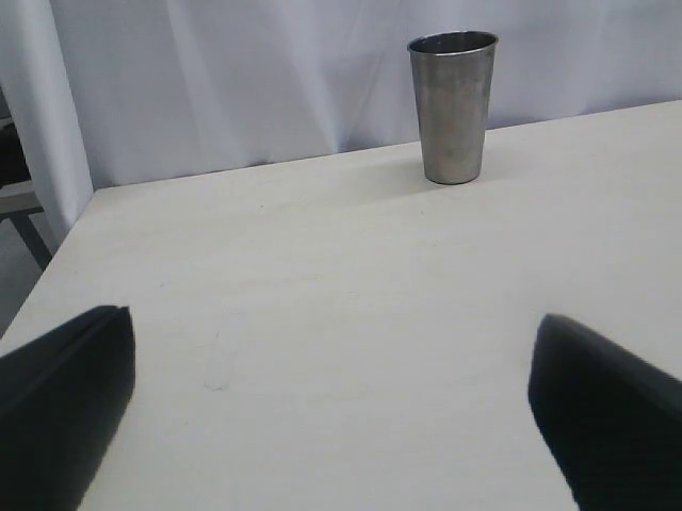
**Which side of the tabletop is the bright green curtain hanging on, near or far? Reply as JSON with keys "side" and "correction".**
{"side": "far", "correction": "The curtain is whitish, not bright green."}

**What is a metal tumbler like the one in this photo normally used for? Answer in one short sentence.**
It is normally used for holding drinks.

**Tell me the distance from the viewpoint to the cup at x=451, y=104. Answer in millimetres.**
510 mm

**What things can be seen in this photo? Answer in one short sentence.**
A metal cup, a pale table, a whitish curtain and two dark gripper fingers are in view.

